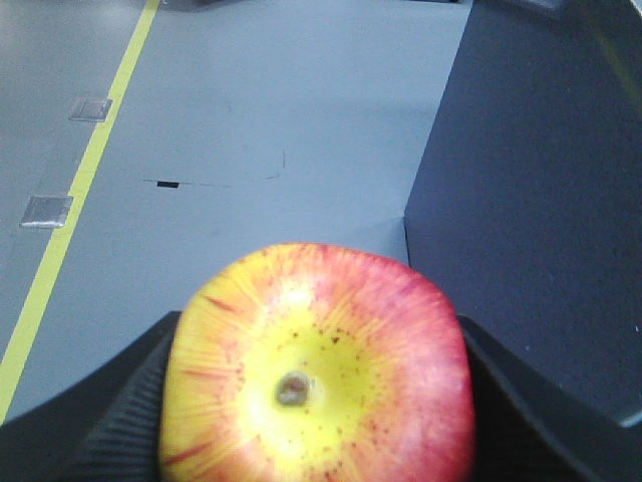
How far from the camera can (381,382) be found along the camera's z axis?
0.333 ft

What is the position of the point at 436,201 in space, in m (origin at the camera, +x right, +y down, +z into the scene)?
(0.274, -0.059, 1.164)

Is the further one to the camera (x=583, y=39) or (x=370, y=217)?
(x=370, y=217)

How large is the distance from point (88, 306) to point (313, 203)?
0.675 meters

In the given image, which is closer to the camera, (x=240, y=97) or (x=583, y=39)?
(x=583, y=39)

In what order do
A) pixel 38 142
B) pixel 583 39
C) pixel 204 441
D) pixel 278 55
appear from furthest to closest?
pixel 278 55 → pixel 38 142 → pixel 583 39 → pixel 204 441

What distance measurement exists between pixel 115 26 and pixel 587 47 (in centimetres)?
192.0

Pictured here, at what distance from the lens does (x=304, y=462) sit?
0.096 metres

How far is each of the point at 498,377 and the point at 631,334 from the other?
1.623ft

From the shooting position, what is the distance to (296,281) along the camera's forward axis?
0.367 ft

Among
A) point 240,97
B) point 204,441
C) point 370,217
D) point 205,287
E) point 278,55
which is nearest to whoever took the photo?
point 204,441

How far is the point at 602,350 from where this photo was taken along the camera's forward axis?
545 millimetres

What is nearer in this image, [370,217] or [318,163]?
[370,217]

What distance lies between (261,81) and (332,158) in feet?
1.521

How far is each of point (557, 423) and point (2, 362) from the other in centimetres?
136.1

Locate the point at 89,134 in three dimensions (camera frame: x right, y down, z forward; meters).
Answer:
(-0.755, -0.303, 1.634)

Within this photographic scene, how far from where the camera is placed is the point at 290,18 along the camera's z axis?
2120 mm

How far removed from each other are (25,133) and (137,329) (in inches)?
33.57

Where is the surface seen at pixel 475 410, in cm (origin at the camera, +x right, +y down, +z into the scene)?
(3.2, 3.8, 10.3)

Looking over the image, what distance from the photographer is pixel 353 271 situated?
113mm

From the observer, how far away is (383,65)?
1.959 meters

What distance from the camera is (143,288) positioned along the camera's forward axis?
51.14 inches

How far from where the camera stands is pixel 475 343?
0.358ft
